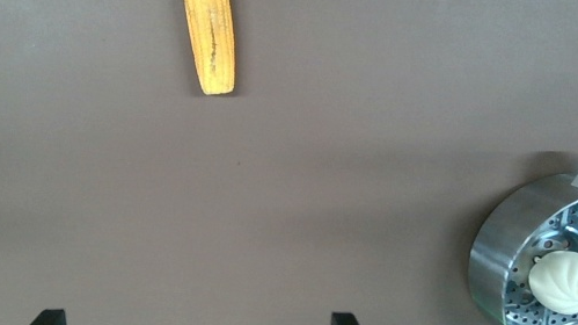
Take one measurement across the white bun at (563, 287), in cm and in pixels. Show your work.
Physical size ≈ 7.9 cm
Endpoints: (563, 251), (563, 313)
Size in the image = 313 - 251 = 62 px
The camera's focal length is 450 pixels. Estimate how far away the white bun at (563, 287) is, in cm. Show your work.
Distance from the camera = focal length · physical size / size in the image = 450 · 7.9 / 62 = 57.3 cm
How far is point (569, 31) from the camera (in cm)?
52.3
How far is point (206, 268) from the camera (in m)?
0.58
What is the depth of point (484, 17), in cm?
51.7
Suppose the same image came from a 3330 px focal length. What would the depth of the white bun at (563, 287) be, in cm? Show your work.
Distance from the camera = focal length · physical size / size in the image = 3330 · 7.9 / 62 = 424.3 cm
